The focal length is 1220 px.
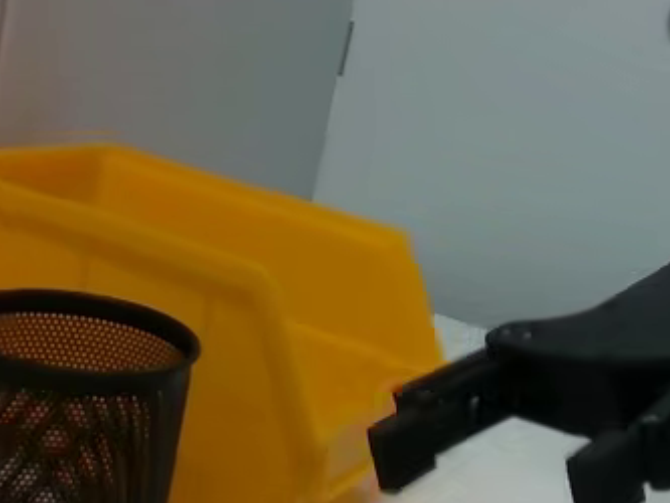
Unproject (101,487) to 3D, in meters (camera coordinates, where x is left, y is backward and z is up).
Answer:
(0.073, -0.390, -0.074)

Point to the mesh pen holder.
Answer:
[57,461]

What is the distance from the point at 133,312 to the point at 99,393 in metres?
0.07

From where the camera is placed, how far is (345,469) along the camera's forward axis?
0.51 metres

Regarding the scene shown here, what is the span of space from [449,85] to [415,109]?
3.3 centimetres

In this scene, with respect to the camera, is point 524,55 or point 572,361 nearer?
point 572,361

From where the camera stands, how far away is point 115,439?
0.39 meters

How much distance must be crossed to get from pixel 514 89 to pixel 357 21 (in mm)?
134

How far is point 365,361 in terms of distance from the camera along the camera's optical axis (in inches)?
23.31

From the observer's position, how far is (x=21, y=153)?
594mm

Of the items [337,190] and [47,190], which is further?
[337,190]

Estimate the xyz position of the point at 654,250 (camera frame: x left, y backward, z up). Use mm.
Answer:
(-246, -936, 1)

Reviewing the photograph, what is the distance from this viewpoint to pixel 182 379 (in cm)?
39.8

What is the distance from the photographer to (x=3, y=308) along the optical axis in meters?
0.43

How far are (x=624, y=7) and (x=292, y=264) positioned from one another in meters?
0.42

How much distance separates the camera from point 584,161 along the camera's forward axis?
934 mm

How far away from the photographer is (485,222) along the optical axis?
96.2 centimetres

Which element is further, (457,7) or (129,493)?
(457,7)
